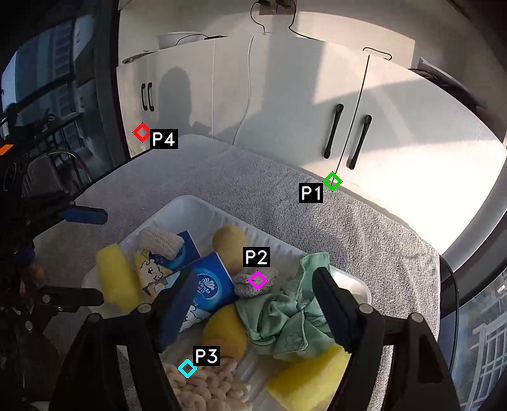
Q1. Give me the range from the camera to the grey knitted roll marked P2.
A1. 174 millimeters

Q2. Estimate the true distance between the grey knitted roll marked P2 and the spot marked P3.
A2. 101 millimeters

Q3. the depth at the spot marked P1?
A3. 436 millimeters

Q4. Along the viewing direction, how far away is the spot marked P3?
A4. 105 millimeters

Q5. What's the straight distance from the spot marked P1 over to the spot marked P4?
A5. 891 millimeters

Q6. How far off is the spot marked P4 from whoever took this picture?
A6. 782 millimeters

